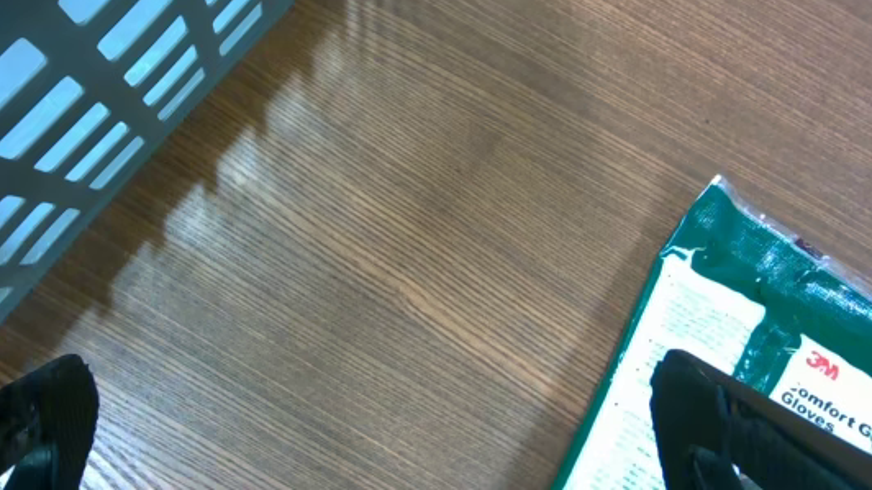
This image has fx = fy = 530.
fingertip advance needed to reach the green package located at (x=751, y=302): 13.7 centimetres.
left or right from the jaws to the green package located at (x=751, y=302): Right.
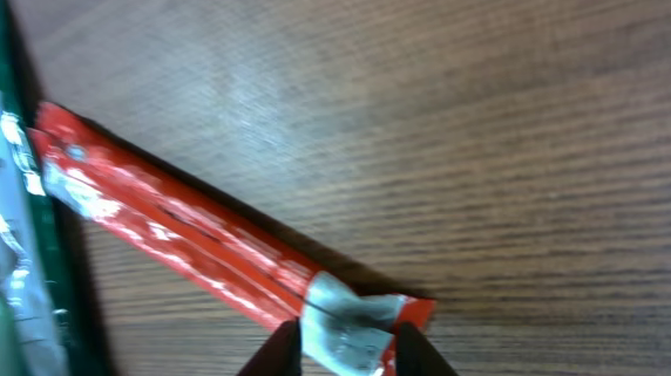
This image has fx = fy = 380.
fingertip advance needed to reach the green packet located at (x=21, y=253): 4.7 centimetres.
left or right from the jaws to the green packet located at (x=21, y=253): Left.
